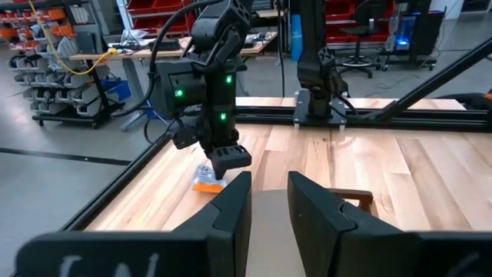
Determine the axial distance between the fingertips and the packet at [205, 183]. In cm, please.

That'd be 30.3 cm.

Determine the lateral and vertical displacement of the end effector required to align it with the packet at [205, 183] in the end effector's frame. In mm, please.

Move 89 mm to the left and 173 mm down.

